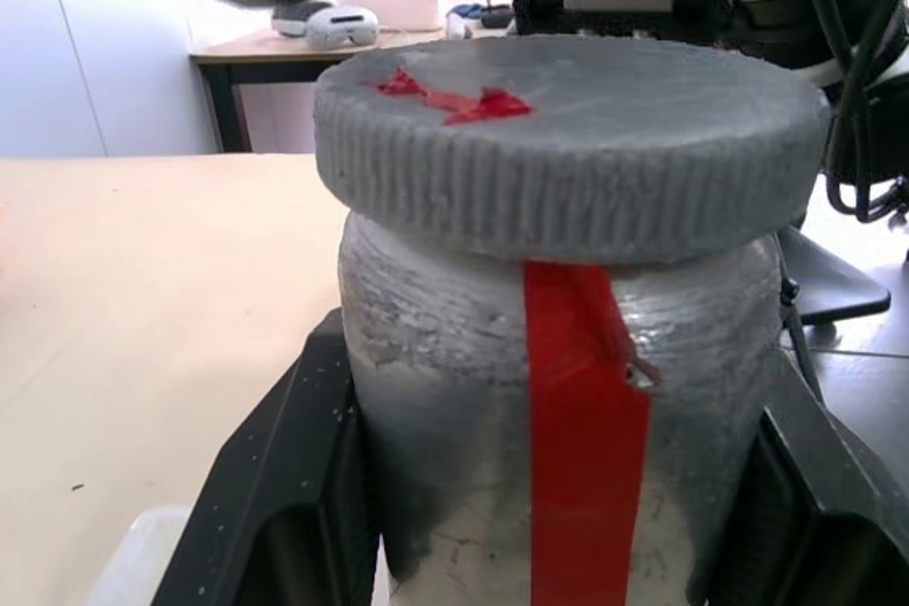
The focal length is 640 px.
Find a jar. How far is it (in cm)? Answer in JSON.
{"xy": [446, 435], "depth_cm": 6.0}
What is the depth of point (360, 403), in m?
0.069
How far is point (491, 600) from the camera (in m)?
0.067
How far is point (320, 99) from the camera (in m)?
0.063
